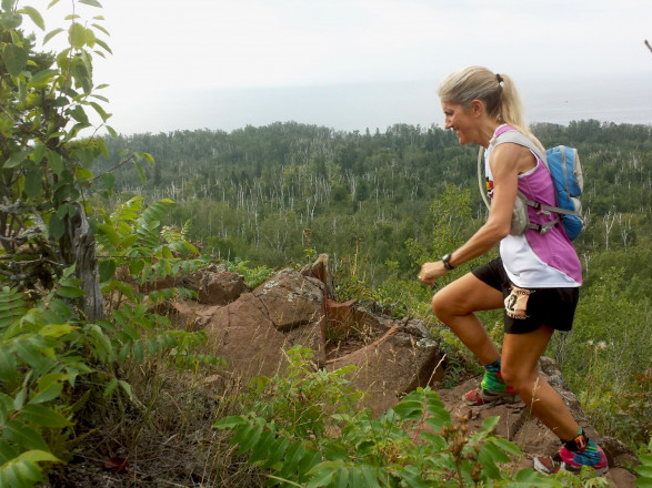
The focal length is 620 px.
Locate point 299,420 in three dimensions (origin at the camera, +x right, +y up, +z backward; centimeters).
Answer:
(-9, -64, -223)

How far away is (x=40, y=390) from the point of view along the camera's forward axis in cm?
150

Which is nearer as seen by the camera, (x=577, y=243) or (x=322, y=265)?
(x=322, y=265)

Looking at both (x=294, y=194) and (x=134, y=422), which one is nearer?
(x=134, y=422)

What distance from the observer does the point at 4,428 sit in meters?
1.38

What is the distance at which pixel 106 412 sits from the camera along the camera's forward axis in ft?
7.78

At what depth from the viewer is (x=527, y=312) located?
8.27 feet

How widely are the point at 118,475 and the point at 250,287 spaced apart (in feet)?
9.11

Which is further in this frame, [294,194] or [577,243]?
[294,194]

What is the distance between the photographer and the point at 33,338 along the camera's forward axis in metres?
1.47

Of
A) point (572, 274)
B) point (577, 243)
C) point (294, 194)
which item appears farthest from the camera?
point (294, 194)

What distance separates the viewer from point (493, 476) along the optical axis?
1459mm

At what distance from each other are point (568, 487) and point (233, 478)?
114 centimetres

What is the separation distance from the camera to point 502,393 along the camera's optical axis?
10.9ft

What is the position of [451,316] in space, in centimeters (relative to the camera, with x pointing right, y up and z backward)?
(63, -37, -308)

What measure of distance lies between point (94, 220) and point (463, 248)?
1472 millimetres

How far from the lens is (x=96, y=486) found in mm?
2101

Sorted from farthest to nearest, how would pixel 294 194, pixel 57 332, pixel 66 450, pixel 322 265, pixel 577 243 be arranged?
pixel 294 194, pixel 577 243, pixel 322 265, pixel 66 450, pixel 57 332

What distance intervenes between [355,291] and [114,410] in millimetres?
2809

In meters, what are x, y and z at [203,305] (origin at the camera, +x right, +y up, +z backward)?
(-0.90, -0.46, -4.64)

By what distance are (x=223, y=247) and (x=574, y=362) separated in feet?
51.2

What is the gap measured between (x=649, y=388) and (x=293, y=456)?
400 cm

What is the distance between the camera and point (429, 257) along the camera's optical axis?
408 inches
